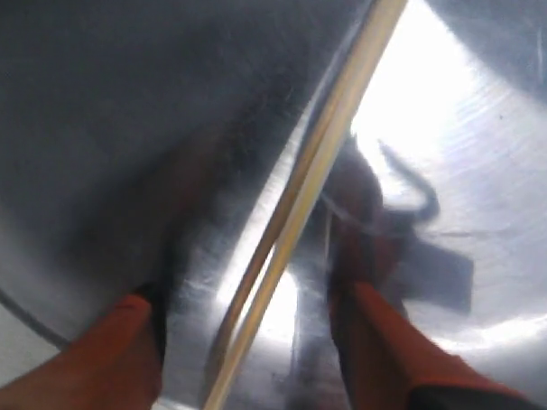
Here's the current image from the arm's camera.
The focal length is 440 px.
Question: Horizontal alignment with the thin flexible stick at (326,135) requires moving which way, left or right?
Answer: Right, judging by the image.

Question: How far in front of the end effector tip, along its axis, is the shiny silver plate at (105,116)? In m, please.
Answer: Still 0.008 meters.

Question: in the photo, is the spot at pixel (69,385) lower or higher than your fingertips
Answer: The spot at pixel (69,385) is lower in the photo.

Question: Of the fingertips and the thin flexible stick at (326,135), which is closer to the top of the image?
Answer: The thin flexible stick at (326,135) is nearer the top of the image than the fingertips.

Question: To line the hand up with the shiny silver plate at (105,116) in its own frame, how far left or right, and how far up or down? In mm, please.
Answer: To center the shiny silver plate at (105,116) on the tool axis, the gripper moves 36 millimeters to the left and 52 millimeters up.

